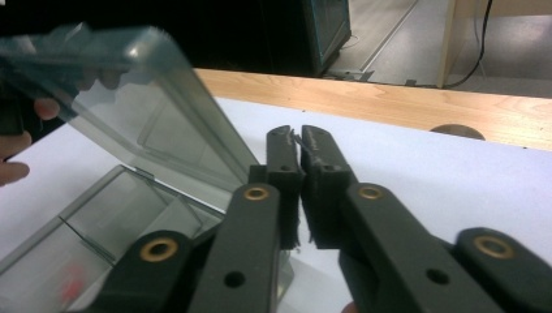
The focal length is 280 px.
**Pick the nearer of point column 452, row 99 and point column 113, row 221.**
point column 113, row 221

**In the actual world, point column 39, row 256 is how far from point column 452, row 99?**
419 mm

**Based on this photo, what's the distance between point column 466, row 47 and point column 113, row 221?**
1981 mm

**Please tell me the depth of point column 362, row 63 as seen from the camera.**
1861 mm

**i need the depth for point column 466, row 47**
1617 mm

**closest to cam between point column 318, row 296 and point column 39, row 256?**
point column 318, row 296

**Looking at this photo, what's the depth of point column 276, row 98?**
412 mm

